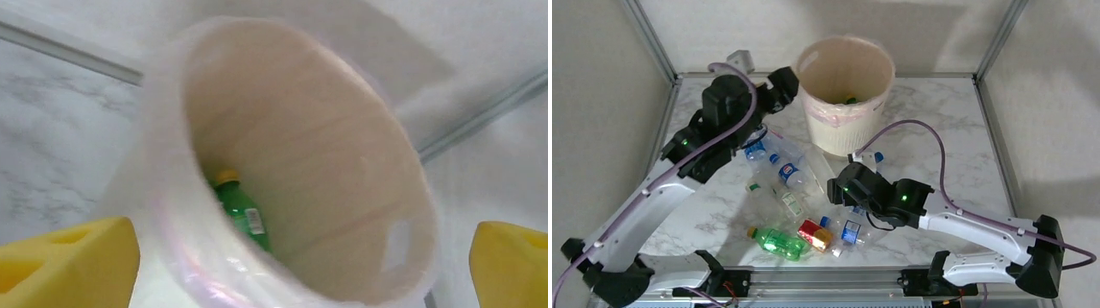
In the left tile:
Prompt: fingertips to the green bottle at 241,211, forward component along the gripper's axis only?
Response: 29.4 cm

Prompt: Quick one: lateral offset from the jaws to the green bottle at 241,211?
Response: left 7.6 cm

